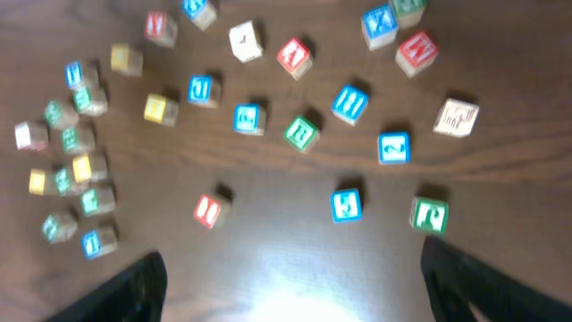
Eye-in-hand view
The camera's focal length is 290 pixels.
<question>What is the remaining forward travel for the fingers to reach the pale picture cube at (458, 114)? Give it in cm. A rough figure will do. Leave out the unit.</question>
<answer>21</answer>
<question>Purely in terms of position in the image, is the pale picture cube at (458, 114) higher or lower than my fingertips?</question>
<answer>higher</answer>
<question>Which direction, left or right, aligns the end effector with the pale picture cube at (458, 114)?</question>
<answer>right</answer>
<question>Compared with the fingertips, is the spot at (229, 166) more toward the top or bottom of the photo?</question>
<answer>top</answer>
